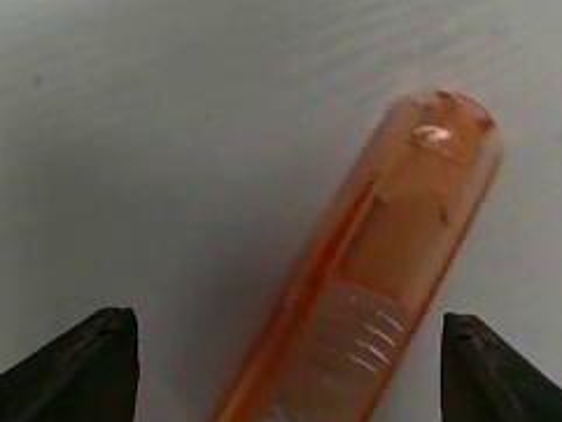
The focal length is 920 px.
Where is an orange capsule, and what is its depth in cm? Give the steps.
Pixel: (292, 418)
Endpoints: (294, 267), (412, 332)
Size in the image = sqrt((412 - 294)**2 + (332 - 267)**2) = 135 px
Real size ~ 2.5 cm
Distance = focal length * real size / size in the image = 920 * 2.5 / 135 = 17.0 cm
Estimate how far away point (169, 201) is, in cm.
16.2
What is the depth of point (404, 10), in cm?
15.9
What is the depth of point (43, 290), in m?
0.164
